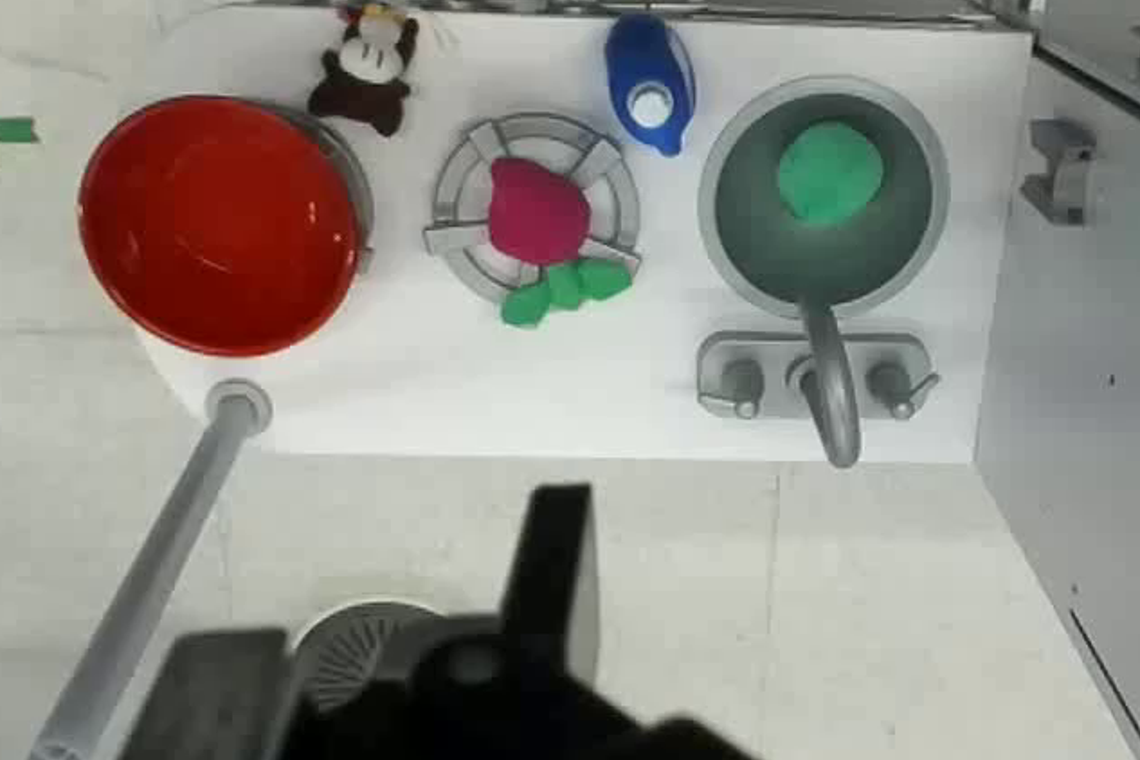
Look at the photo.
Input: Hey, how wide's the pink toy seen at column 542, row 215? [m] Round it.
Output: Approximately 0.06 m
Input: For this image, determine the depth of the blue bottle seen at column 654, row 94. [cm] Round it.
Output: Approximately 77 cm
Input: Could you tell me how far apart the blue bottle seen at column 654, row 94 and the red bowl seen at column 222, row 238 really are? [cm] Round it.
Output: Approximately 29 cm
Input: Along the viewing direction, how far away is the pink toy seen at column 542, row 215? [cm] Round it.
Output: Approximately 79 cm
